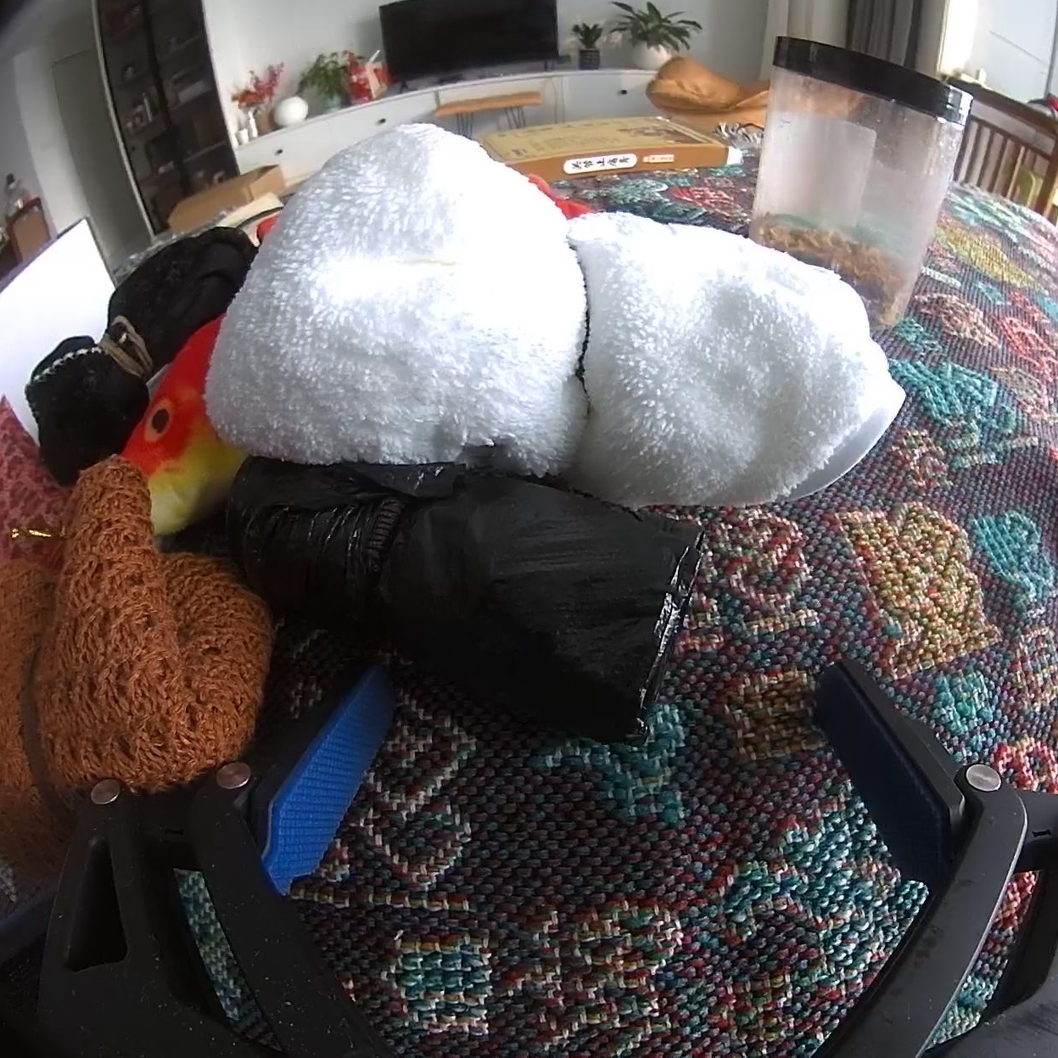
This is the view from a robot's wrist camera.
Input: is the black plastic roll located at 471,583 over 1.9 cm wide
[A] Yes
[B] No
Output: A
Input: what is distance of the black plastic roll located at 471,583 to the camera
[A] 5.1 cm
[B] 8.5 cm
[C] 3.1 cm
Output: B
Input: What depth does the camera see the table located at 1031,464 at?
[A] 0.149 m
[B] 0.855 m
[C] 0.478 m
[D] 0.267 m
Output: A
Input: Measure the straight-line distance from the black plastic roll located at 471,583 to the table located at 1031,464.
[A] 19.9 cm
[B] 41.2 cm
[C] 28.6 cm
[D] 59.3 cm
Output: A
